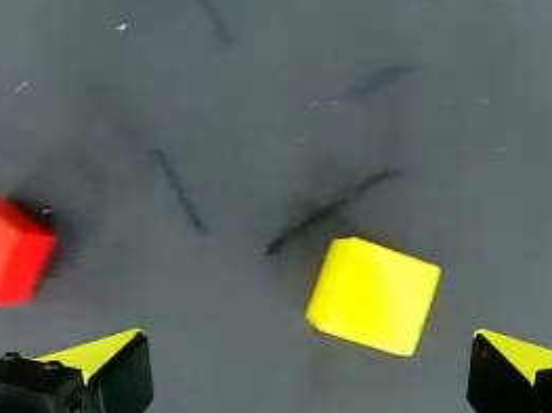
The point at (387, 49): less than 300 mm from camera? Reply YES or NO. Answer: YES.
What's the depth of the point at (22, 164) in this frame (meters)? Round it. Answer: Roughly 0.16 m.
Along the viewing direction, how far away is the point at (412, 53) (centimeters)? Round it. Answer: Roughly 17 cm.
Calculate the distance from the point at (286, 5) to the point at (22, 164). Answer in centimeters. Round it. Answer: Roughly 13 cm.
